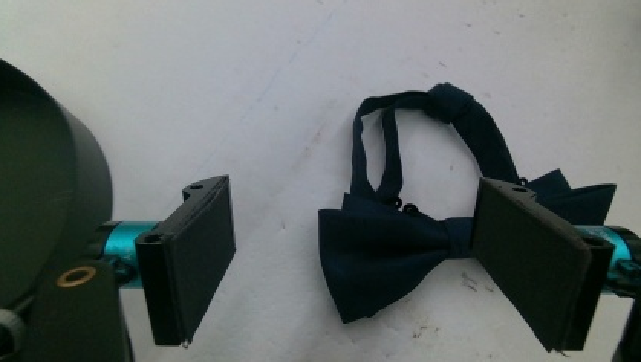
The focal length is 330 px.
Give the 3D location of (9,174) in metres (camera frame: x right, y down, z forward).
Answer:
(-0.145, -0.003, 0.154)

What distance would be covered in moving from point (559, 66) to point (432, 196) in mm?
135

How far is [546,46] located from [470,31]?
0.05m

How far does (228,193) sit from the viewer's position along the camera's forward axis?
0.10 m

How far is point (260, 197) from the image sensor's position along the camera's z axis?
0.16m

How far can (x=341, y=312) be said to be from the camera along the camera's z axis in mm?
138

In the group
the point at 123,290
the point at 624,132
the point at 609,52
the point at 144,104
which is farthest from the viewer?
the point at 609,52

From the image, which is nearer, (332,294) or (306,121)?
(332,294)

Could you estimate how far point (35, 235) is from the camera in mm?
145

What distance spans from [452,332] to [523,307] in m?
0.08

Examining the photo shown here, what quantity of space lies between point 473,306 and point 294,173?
4.09 inches

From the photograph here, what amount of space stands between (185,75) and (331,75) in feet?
0.27

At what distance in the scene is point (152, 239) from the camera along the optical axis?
2.70 inches

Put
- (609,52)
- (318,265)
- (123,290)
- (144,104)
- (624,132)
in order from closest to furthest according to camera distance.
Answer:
(123,290) → (318,265) → (144,104) → (624,132) → (609,52)

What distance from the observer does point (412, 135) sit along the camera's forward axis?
182 millimetres

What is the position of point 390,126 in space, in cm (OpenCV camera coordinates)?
(3.7, -2.9, 17.6)

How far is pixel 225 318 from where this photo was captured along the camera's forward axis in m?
0.14

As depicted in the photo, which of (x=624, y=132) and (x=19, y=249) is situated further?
(x=624, y=132)

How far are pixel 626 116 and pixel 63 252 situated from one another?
29.3cm

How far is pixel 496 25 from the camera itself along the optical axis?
223 millimetres

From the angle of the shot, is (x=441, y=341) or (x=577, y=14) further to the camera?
(x=577, y=14)

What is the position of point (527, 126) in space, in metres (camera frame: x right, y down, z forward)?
(0.121, -0.032, 0.193)

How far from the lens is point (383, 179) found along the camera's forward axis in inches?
6.64
